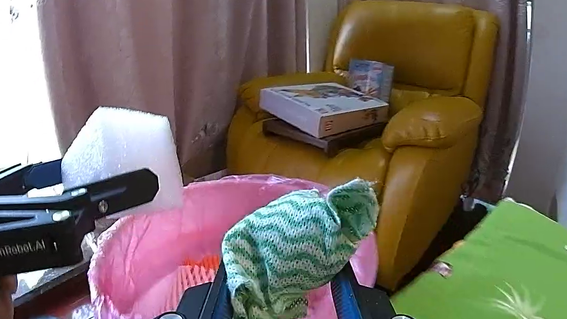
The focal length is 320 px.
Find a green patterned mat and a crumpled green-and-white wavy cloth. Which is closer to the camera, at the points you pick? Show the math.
Green patterned mat: at (539, 309), depth: about 20.0 cm
Crumpled green-and-white wavy cloth: at (292, 250), depth: about 10.3 cm
Comparison: 10.3 < 20.0
Closer to the camera: crumpled green-and-white wavy cloth
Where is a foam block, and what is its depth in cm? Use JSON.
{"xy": [126, 140], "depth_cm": 16.2}
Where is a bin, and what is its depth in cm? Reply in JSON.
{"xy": [141, 250], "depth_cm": 31.9}
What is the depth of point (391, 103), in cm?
129.0
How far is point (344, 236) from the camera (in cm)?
10.4
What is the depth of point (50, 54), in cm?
73.6
